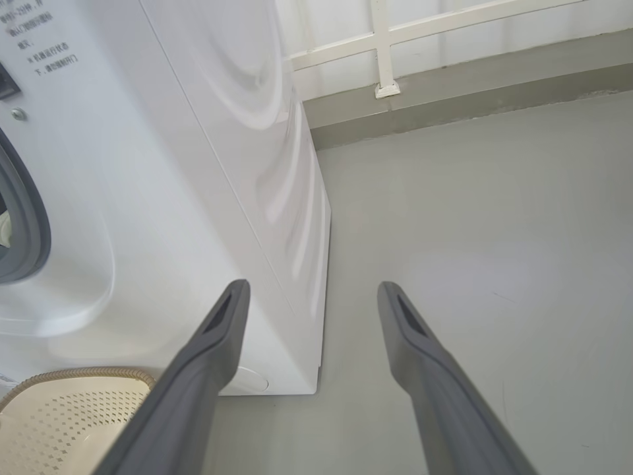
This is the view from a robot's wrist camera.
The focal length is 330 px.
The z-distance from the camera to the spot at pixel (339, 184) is 81.3 centimetres.
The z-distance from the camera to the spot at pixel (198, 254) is 25.0 centimetres.
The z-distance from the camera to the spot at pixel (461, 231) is 58.9 centimetres.
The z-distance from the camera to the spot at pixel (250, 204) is 29.6 centimetres.
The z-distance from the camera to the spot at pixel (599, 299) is 43.2 centimetres.
